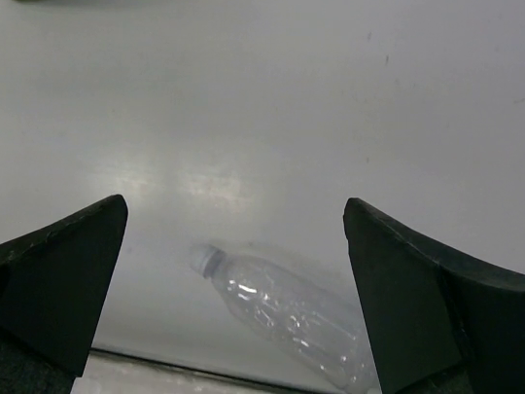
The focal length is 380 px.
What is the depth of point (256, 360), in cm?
40.6
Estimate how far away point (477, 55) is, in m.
0.42
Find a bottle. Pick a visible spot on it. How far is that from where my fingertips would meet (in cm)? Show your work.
Where the fingertips would meet: pixel (232, 206), depth ~ 14.9 cm
Bottle: pixel (309, 321), depth ~ 40.4 cm
Ahead = object depth - fingertip depth = 40.4 - 14.9 = 25.5 cm
Right of the fingertips ~ 7.1 cm
Down from the fingertips ~ 15.5 cm
Distance = sqrt(ahead**2 + right**2 + down**2) = sqrt(25.5**2 + 7.1**2 + 15.5**2) = 30.7 cm
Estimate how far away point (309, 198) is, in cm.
42.7
